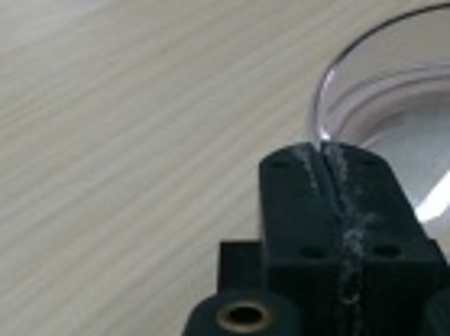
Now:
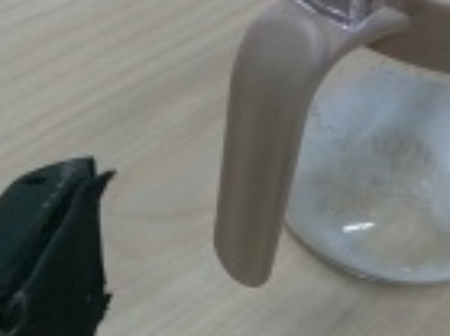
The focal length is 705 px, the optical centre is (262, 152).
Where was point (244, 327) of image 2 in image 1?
out of view
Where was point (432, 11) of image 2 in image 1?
out of view
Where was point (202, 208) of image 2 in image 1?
out of view
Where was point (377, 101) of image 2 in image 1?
out of view
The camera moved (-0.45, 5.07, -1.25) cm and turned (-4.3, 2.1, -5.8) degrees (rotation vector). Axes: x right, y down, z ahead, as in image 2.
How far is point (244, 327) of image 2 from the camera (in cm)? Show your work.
In image 1: out of view, so can't triangulate
Depth by eye ≈ 18.3 cm
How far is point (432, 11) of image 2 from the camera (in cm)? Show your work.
In image 1: out of view, so can't triangulate
Depth by eye ≈ 13.3 cm
